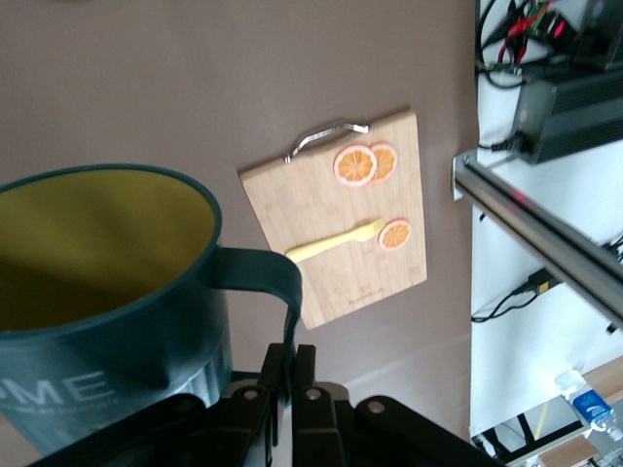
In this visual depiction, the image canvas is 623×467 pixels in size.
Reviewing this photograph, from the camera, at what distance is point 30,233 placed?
5.44 inches

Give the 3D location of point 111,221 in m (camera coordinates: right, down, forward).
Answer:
(-0.080, -0.006, 0.148)

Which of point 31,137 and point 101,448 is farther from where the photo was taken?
point 31,137

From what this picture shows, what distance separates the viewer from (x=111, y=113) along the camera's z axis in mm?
390

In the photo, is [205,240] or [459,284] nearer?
[205,240]

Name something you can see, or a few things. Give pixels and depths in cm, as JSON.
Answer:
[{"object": "cup", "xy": [108, 292], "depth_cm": 16.5}]

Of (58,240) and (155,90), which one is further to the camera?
(155,90)

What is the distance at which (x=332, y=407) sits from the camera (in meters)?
0.113

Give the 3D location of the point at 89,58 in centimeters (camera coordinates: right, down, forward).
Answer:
(-21.5, -17.1, 35.6)

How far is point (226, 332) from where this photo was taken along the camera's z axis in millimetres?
140

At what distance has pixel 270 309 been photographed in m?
0.638

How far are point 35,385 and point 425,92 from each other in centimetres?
50.0

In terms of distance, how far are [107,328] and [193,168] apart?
0.387 meters

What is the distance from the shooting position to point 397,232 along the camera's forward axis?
1.948 ft

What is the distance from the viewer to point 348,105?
46.4 centimetres

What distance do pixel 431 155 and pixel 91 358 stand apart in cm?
52.8

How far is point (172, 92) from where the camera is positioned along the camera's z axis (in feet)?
1.300

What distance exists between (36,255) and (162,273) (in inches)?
1.81
